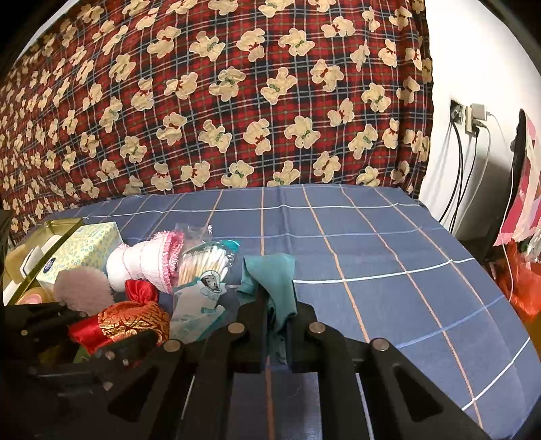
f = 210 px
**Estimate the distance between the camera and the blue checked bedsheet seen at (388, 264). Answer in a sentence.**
That's 23.3 cm.

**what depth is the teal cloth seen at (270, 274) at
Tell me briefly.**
About 11.0 cm.

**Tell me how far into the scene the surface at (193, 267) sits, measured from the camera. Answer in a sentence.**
That's 18.3 cm.

